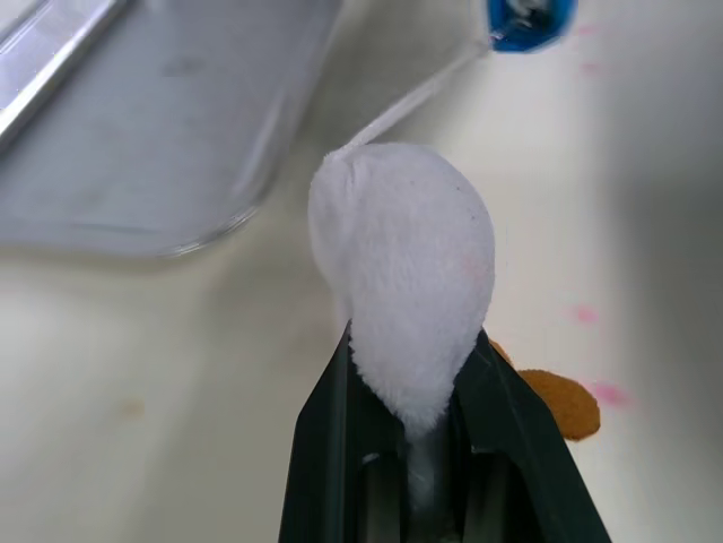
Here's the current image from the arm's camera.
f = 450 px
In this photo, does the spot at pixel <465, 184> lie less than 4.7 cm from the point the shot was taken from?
No
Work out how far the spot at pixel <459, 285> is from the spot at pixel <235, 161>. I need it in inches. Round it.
7 in
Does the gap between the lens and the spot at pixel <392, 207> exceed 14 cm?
No
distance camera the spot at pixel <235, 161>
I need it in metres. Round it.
0.22 m
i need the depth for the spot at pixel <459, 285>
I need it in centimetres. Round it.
7 cm
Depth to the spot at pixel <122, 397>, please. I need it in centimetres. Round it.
17 cm
